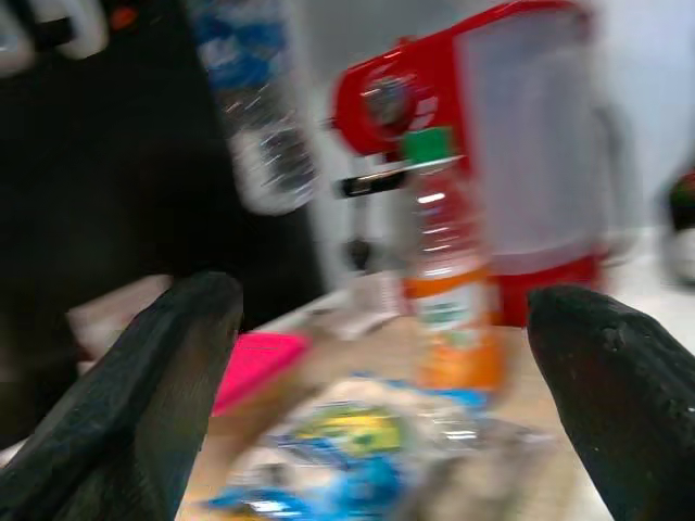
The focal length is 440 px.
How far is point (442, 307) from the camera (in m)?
0.265
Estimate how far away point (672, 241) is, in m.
0.396
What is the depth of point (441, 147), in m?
0.265
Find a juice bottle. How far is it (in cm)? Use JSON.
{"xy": [447, 277], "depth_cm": 26.2}
